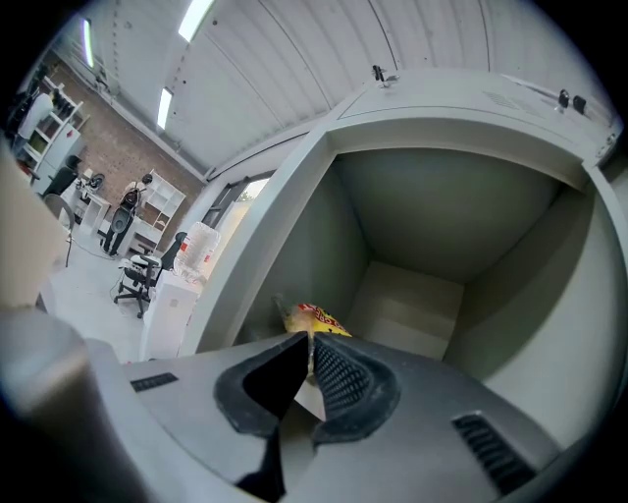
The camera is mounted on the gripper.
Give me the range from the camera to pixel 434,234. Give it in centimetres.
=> Depth: 19.9 cm.
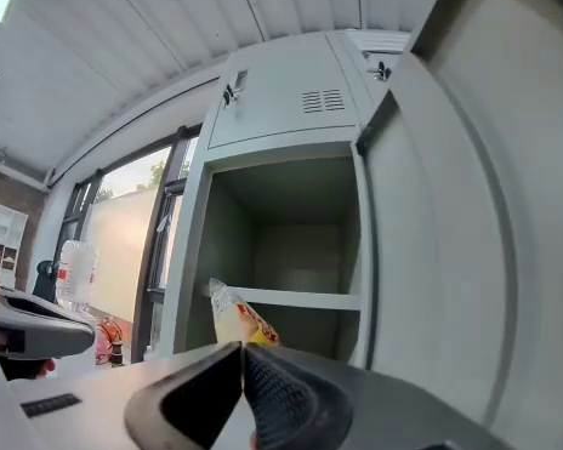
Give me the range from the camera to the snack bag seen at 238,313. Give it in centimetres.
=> Depth: 11.9 cm.
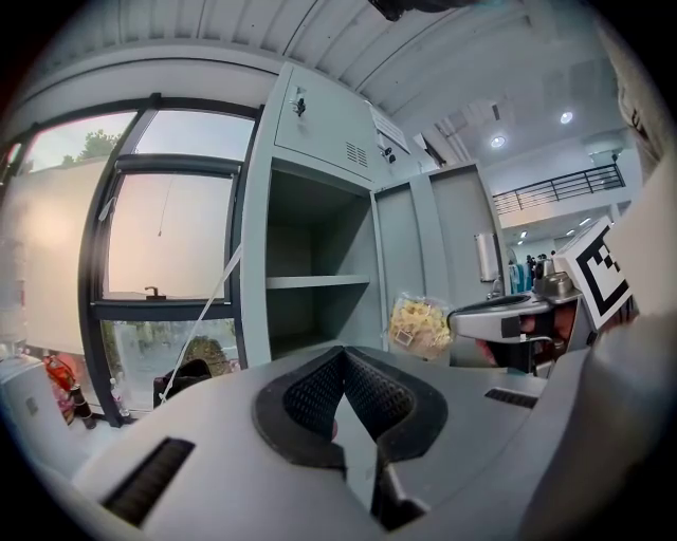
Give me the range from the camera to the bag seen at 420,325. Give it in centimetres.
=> Depth: 15.9 cm.
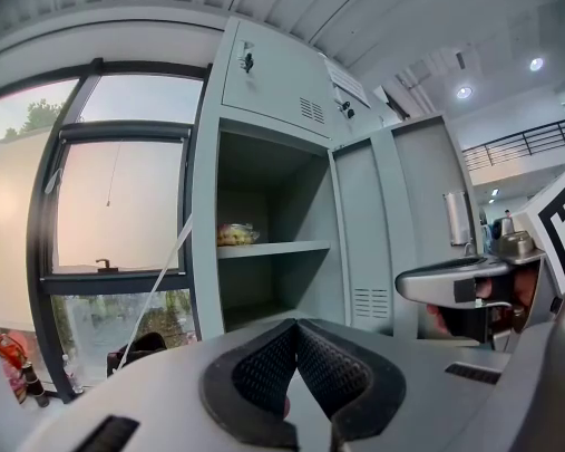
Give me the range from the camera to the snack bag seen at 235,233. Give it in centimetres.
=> Depth: 28.0 cm.
